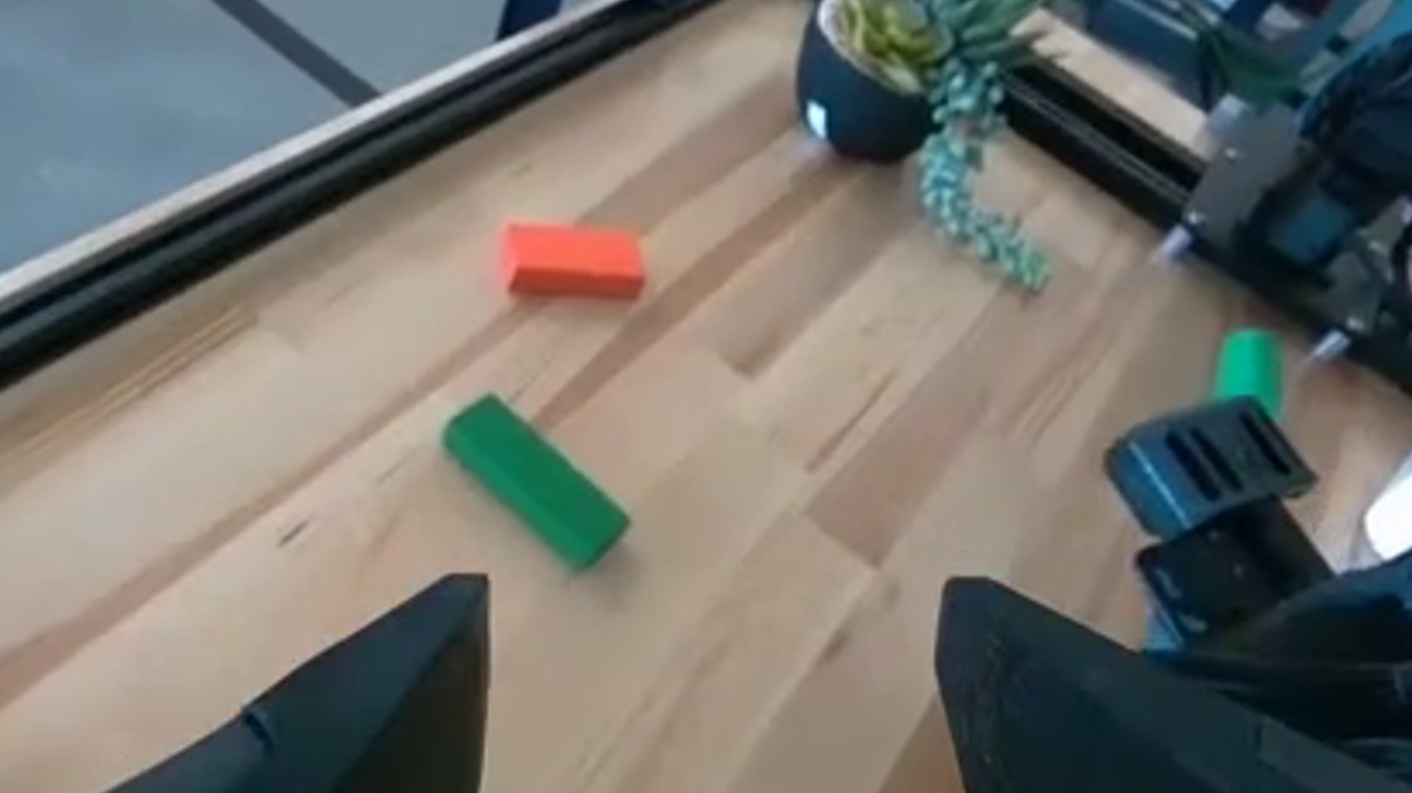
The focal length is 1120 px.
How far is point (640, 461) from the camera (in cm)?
45.2
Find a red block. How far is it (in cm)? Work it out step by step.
Position in the image: (561, 259)
Edge pixels: (506, 257), (639, 264)
Apparent size = sqrt((639 - 506)**2 + (264 - 257)**2) = 133 px
Actual size ~ 6.0 cm
Distance = focal length * actual size / apparent size = 1120 * 6.0 / 133 = 50.5 cm
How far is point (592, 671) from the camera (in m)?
0.388
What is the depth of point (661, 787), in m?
0.368
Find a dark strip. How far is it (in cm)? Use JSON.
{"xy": [262, 18], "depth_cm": 196.6}
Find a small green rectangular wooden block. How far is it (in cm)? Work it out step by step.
Position in the image: (492, 441)
Edge pixels: (463, 413), (607, 550)
Apparent size = sqrt((607 - 463)**2 + (550 - 413)**2) = 199 px
Actual size ~ 7.6 cm
Distance = focal length * actual size / apparent size = 1120 * 7.6 / 199 = 42.8 cm
